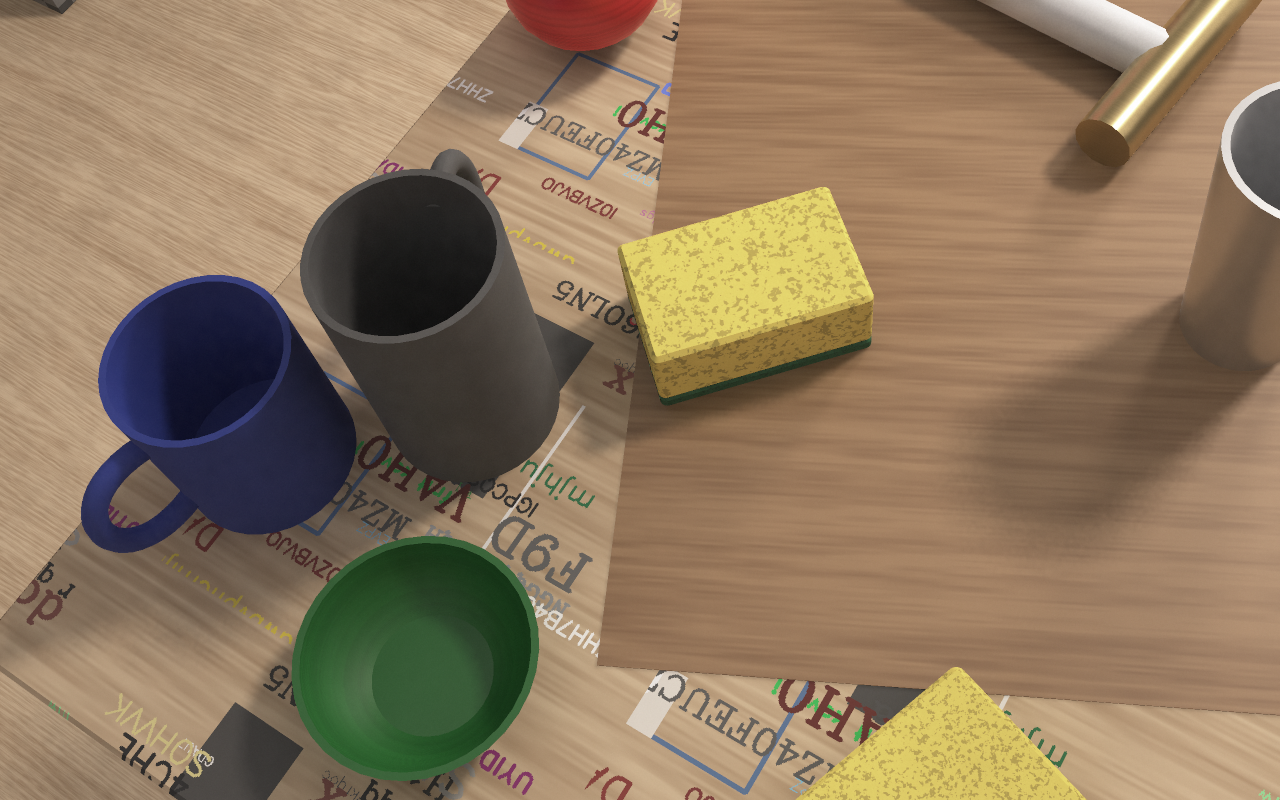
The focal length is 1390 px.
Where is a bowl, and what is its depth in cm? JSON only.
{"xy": [415, 658], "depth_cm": 54.3}
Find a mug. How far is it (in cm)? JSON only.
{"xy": [200, 389], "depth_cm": 59.5}
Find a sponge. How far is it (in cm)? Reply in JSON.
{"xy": [747, 295], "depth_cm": 56.1}
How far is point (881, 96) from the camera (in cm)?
65.1
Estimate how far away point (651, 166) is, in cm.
64.8
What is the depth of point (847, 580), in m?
0.541
